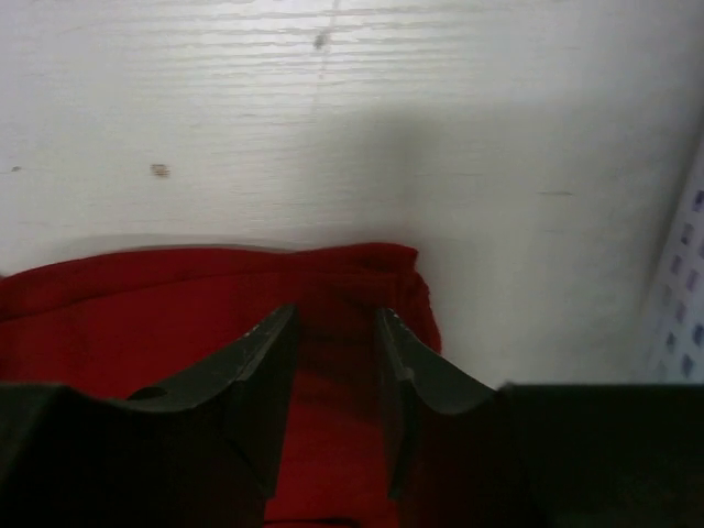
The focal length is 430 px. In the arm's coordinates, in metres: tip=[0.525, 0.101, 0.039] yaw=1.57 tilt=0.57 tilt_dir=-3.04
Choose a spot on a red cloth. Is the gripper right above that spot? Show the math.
Red cloth: at (106, 325)
Where the gripper would land: (338, 302)
Offset right in the picture ≈ -0.091 m
Offset up in the picture ≈ -0.010 m
Picture right, in the arm's axes = (cos(yaw), sin(yaw)) = (cos(1.57), sin(1.57)) = (0.001, 1.000)
Picture up, in the arm's axes = (-sin(yaw), cos(yaw)) = (-1.000, 0.001)
Move = offset right × picture right + offset up × picture up = -0.091 × (0.001, 1.000) + (-0.010) × (-1.000, 0.001) = (0.010, -0.091) m
Goal = tip + move = (0.525, 0.101) + (0.010, -0.091) = (0.535, 0.010) m
Distance to move = √(0.010² + (-0.091)²) = 0.092 m
Lined up (within 0.02 m)? 0.092 ≥ 0.02, so no
